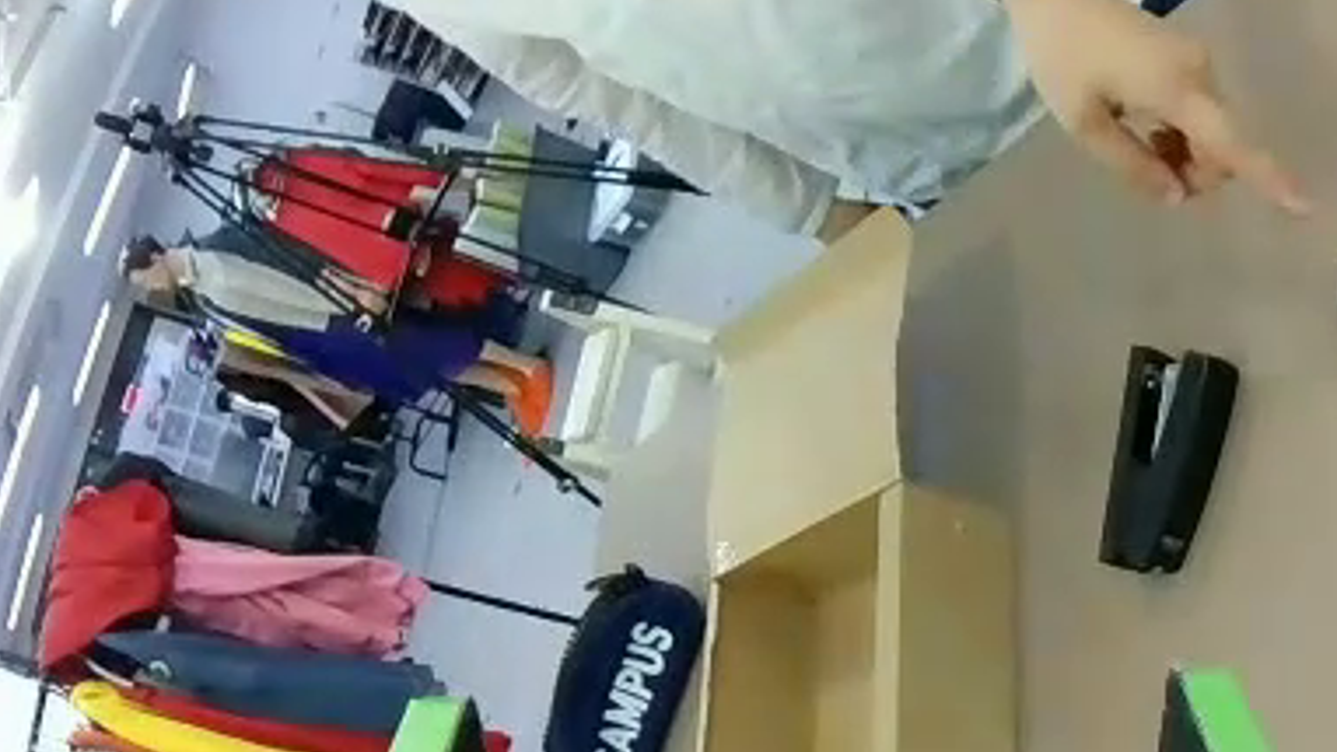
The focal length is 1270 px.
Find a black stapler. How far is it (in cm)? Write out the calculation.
Location: (1177, 403)
Opposite edges: (1151, 570), (1185, 356)
Apparent size = sqrt((1185 - 1151)^2 + (570 - 356)^2) = 217 px
Physical size ≈ 11.1 cm
Distance = focal length * physical size / apparent size = 1270 * 11.1 / 217 = 65.0 cm
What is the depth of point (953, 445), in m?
0.844
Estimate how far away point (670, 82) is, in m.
0.945
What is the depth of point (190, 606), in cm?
210.7
